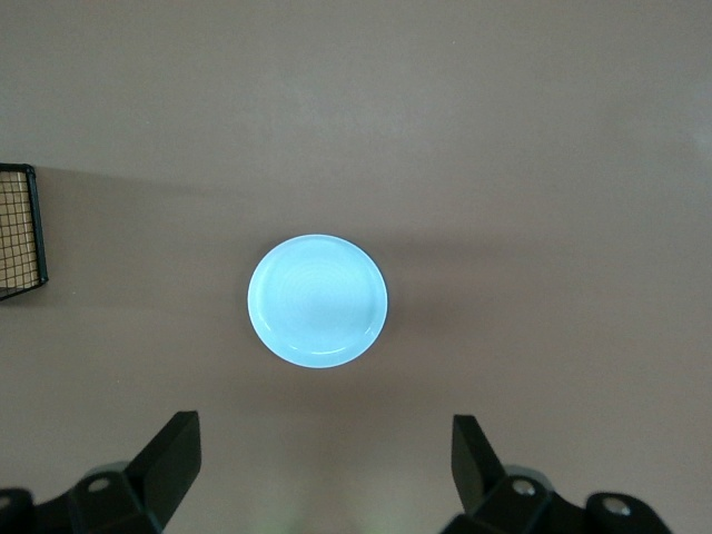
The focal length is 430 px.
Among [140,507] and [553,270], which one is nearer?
[140,507]

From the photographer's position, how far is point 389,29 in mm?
515

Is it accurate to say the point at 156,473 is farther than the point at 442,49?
No

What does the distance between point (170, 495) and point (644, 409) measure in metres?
0.711

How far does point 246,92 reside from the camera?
529 millimetres

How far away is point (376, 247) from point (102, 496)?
488 millimetres

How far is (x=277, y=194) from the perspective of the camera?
558 mm

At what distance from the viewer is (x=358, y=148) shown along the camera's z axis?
546 millimetres

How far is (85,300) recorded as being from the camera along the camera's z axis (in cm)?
58.6

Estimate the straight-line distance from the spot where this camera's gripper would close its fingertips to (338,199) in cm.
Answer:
42.4

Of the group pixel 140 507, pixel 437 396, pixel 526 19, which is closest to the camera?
pixel 140 507

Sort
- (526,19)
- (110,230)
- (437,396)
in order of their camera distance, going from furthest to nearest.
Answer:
(437,396), (110,230), (526,19)

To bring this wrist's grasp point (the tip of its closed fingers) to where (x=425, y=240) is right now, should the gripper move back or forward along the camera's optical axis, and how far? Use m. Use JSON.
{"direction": "forward", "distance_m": 0.410}

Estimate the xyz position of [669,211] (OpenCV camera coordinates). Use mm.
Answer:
(413, -76, 567)

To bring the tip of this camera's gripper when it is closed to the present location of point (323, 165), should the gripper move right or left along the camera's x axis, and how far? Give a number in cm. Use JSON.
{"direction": "left", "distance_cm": 3.5}

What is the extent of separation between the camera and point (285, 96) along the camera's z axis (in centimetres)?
53.1

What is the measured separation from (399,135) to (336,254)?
0.173 m

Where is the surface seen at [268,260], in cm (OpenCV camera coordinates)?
(-11.9, -1.0, 57.2)

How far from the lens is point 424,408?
2.061 feet

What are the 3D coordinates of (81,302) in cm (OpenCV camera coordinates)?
(-38.1, 4.6, 58.7)

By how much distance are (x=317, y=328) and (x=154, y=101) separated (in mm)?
357

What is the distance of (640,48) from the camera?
0.522 m

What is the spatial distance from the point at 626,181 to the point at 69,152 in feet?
2.361

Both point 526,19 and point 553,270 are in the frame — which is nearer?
point 526,19

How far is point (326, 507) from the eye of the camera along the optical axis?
2.179 feet

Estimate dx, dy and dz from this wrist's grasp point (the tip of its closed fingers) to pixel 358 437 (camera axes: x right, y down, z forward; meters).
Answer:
(0.011, 0.191, 0.474)

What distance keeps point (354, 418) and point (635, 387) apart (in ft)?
1.362
